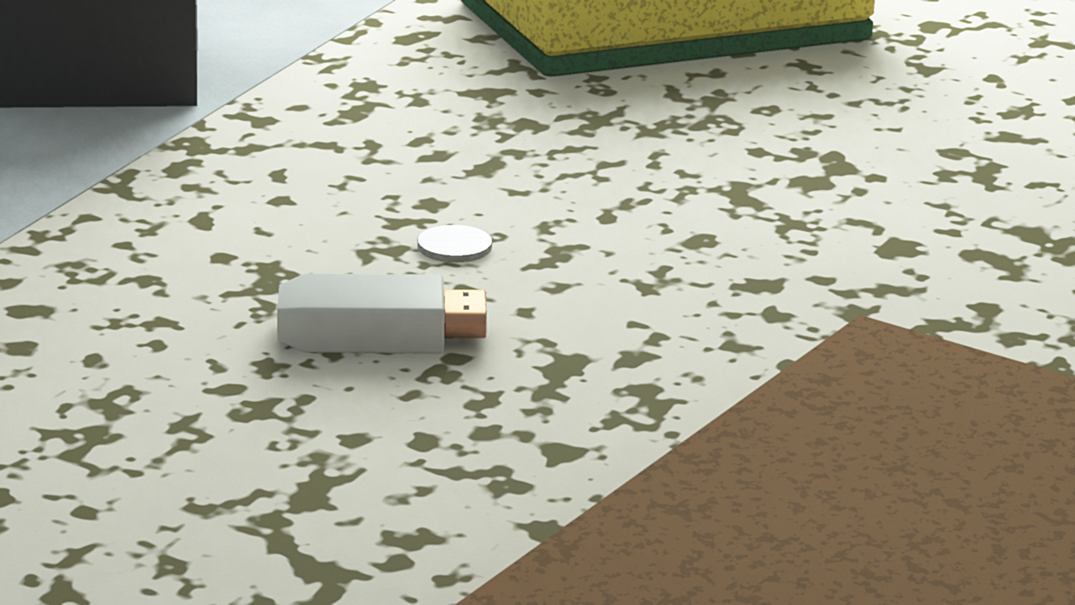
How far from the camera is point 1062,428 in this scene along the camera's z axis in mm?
639

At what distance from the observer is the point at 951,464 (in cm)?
62.3

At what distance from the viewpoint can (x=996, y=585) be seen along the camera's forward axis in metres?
0.579

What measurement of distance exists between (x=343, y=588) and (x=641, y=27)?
30.9 centimetres

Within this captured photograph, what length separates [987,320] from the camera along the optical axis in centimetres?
73.8

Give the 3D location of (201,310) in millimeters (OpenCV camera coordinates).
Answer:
(-80, 2, 730)

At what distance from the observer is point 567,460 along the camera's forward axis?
666 mm

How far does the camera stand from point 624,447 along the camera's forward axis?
672 millimetres

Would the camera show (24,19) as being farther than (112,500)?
Yes

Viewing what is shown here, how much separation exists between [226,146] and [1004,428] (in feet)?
0.878

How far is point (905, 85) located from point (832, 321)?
0.165 meters

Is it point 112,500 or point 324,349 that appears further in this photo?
point 324,349

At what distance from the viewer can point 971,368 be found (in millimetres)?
664

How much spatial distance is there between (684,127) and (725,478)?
0.246 metres

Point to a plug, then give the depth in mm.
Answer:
[376, 313], 706 mm

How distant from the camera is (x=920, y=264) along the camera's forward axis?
76.7 centimetres

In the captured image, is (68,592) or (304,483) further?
(304,483)

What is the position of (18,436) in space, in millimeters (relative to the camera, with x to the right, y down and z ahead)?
(-113, 29, 668)
